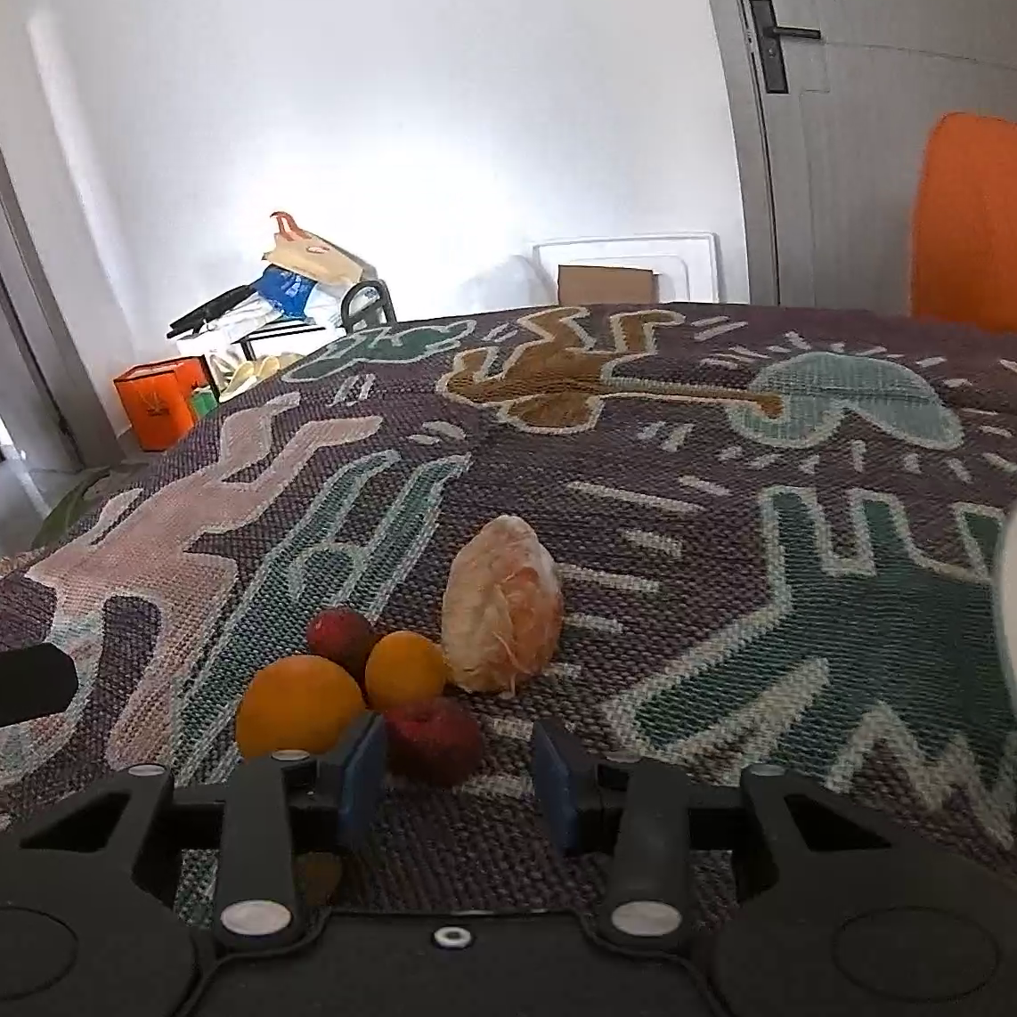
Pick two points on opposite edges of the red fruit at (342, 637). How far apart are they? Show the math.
Actual span ≈ 2.1 cm
Edge pixels: (313, 618), (369, 656)
Span in pixels = √((369 − 313)² + (656 − 618)²) = 68 px
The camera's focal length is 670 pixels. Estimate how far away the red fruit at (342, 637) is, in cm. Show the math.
Distance from the camera = focal length × actual span ÷ span in pixels = 670 × 2.1 ÷ 68 = 20.7 cm
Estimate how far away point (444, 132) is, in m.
1.44
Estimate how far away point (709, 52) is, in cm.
105.2
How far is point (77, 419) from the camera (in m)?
2.49
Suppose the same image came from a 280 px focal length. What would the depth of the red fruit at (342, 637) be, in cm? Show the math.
Distance from the camera = focal length × actual span ÷ span in pixels = 280 × 2.1 ÷ 68 = 8.6 cm
